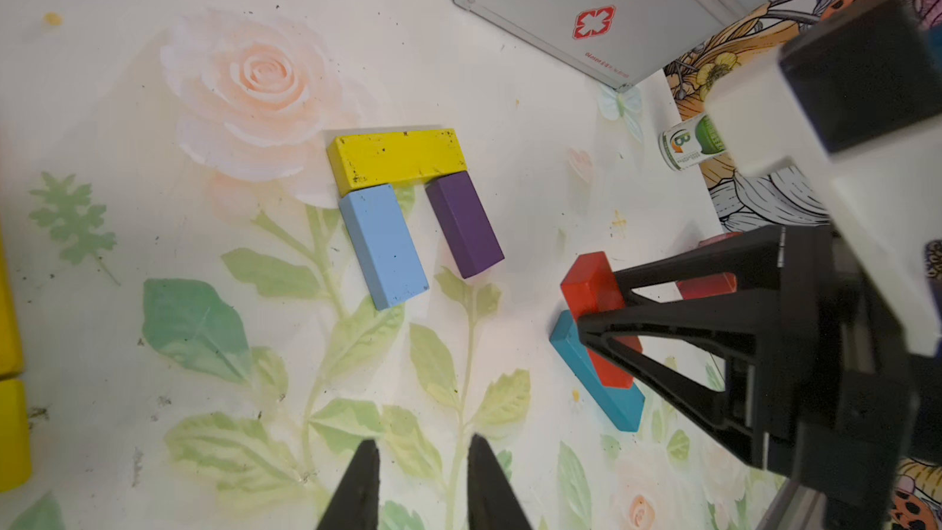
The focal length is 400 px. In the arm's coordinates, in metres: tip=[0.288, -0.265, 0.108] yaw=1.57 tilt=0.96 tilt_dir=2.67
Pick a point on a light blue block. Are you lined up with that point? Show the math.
Light blue block: pixel (370, 210)
Going straight down, the gripper lands at: (299, 430)
Gap right in the picture ≈ 0.024 m
Gap up in the picture ≈ 0.102 m
Picture right, in the arm's axes = (cos(yaw), sin(yaw)) = (cos(1.57), sin(1.57)) = (0.001, 1.000)
Picture up, in the arm's axes = (-sin(yaw), cos(yaw)) = (-1.000, 0.001)
Move = gap right × picture right + gap up × picture up = 0.024 × (0.001, 1.000) + 0.102 × (-1.000, 0.001) = (-0.102, 0.024) m
Target = tip + move = (0.288, -0.265) + (-0.102, 0.024) = (0.186, -0.241) m
Length of the move = √((-0.102)² + 0.024²) = 0.105 m
Lined up (within 0.02 m)? 0.105 ≥ 0.02, so no
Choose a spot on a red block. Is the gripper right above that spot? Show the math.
Red block: pixel (591, 294)
Going straight down, the gripper lands at: (299, 430)
Gap right in the picture ≈ 0.122 m
Gap up in the picture ≈ 0.059 m
Picture right, in the arm's axes = (cos(yaw), sin(yaw)) = (cos(1.57), sin(1.57)) = (0.001, 1.000)
Picture up, in the arm's axes = (-sin(yaw), cos(yaw)) = (-1.000, 0.001)
Move = gap right × picture right + gap up × picture up = 0.122 × (0.001, 1.000) + 0.059 × (-1.000, 0.001) = (-0.059, 0.122) m
Target = tip + move = (0.288, -0.265) + (-0.059, 0.122) = (0.229, -0.143) m
Length of the move = √((-0.059)² + 0.122²) = 0.136 m
Lined up (within 0.02 m)? 0.136 ≥ 0.02, so no
